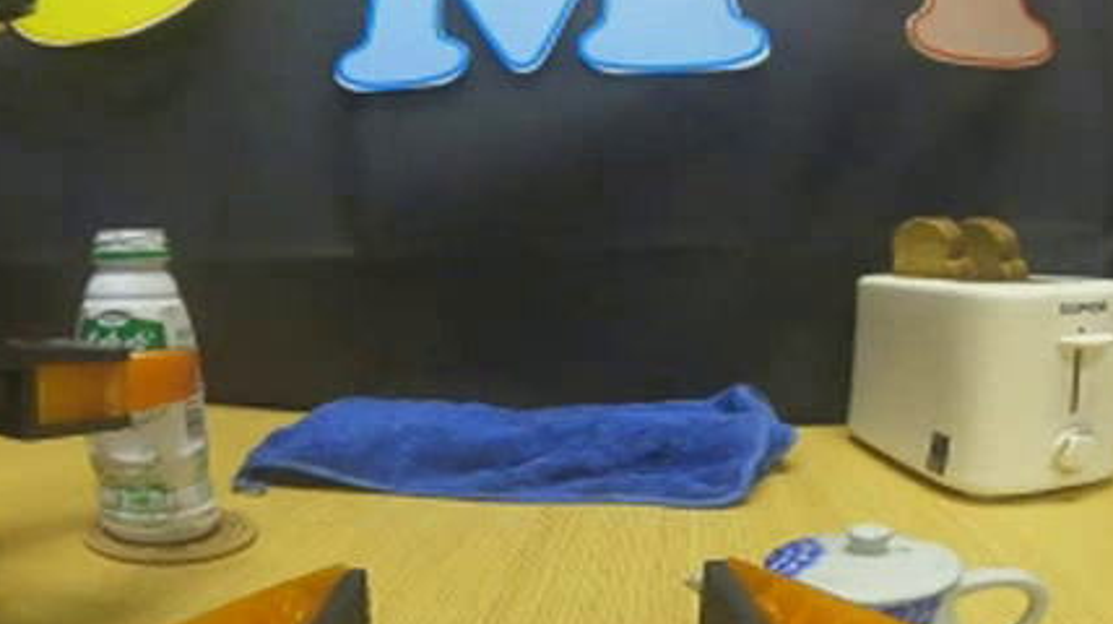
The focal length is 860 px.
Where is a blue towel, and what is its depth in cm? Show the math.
Location: (438, 448)
Opposite edges: (245, 462), (791, 443)
Apparent span = √((791 - 245)² + (462 - 443)²) = 546 px
Physical span ≈ 36.0 cm
Distance = focal length · physical span / apparent span = 860 · 36.0 / 546 = 56.7 cm
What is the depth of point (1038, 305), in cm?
39.1
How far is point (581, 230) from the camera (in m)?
0.668
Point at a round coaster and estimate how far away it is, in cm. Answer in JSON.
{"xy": [230, 534], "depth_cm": 43.4}
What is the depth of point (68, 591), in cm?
34.6
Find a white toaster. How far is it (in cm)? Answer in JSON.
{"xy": [992, 365], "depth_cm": 41.4}
